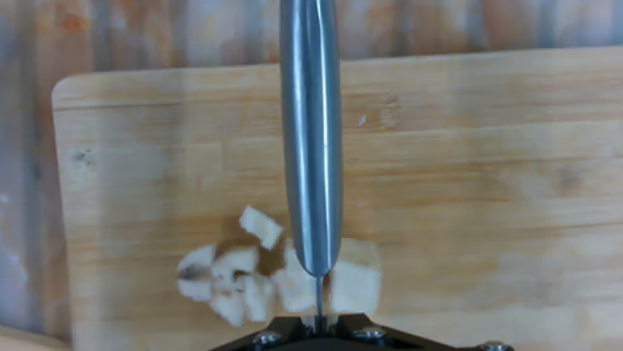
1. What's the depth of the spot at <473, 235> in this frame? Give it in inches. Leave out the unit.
12.7
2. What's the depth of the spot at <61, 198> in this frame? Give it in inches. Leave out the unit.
13.2
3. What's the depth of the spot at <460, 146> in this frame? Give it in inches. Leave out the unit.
12.5
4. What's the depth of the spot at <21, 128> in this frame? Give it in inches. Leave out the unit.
13.0
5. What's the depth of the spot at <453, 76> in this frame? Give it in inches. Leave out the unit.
12.3
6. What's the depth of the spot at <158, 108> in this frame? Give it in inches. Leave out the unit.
12.3
